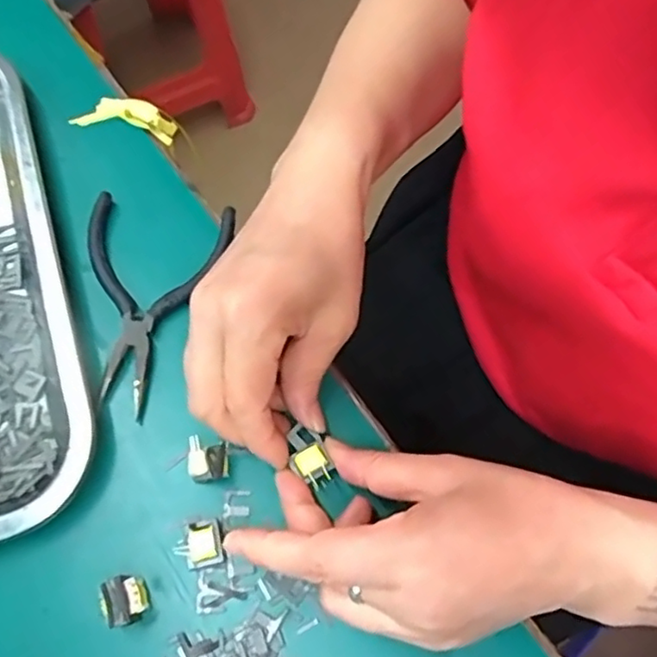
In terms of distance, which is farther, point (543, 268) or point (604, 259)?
point (543, 268)

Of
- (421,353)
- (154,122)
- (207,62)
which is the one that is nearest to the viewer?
(154,122)

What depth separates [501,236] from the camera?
0.272 metres

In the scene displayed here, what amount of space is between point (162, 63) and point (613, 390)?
1335mm

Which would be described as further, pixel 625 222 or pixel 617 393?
pixel 617 393

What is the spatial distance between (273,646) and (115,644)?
2.71 inches

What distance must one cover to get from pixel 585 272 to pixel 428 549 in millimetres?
120

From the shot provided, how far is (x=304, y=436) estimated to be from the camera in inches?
11.88

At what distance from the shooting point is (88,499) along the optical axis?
0.297 metres

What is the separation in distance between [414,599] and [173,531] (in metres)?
0.120

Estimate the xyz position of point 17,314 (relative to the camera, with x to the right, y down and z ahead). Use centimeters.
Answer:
(-15.9, -0.7, 32.0)

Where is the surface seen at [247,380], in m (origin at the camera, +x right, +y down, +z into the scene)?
(-0.033, 0.021, 0.254)

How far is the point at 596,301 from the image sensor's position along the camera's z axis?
243 millimetres

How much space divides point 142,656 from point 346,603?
0.093m

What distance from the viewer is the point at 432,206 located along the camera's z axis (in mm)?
461

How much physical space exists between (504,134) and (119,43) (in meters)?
1.206

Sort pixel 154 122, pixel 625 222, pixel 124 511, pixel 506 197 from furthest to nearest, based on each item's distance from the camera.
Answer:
1. pixel 154 122
2. pixel 124 511
3. pixel 506 197
4. pixel 625 222

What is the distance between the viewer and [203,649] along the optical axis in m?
0.270

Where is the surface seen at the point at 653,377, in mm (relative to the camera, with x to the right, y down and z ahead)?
(125, 19, 240)

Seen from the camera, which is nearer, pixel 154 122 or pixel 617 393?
pixel 617 393

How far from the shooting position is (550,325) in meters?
0.280

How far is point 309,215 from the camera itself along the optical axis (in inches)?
10.56

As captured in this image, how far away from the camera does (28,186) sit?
337 mm
